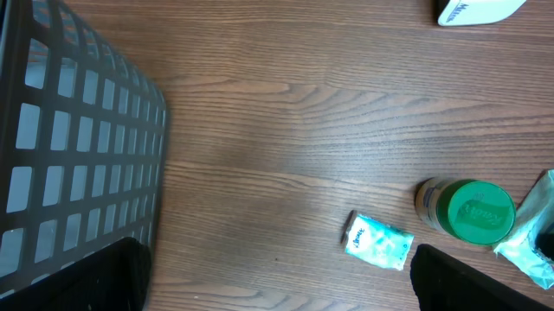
> Actual length of the teal packet at (377, 243), please.
Estimated 7.7 cm.
> will need to grip the teal packet at (377, 243), how wide is it
That'd be about 5.0 cm.
